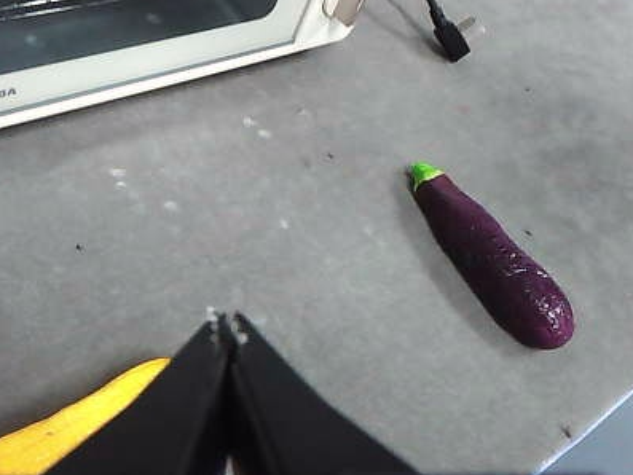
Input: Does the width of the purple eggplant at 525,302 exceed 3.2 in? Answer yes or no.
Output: no
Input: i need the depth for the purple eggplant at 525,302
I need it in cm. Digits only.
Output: 48.2
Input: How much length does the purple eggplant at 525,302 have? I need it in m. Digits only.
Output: 0.162
